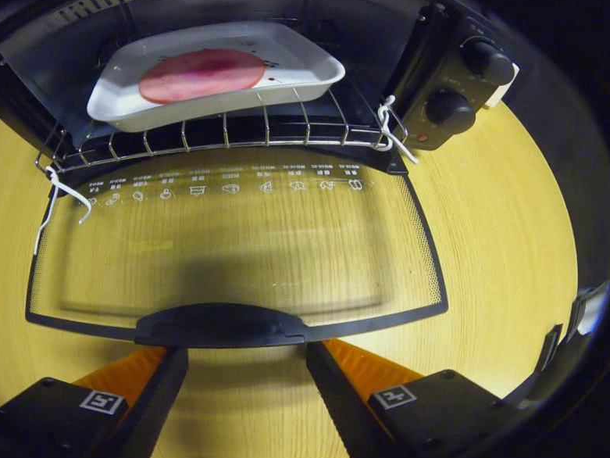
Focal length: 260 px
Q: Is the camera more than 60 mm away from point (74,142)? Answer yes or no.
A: yes
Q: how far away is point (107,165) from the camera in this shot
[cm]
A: 14.4 cm
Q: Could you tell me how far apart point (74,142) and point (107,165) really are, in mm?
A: 46 mm
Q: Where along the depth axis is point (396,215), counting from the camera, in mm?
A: 201 mm
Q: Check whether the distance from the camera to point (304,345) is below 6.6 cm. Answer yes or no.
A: no
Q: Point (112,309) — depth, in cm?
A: 13.3 cm
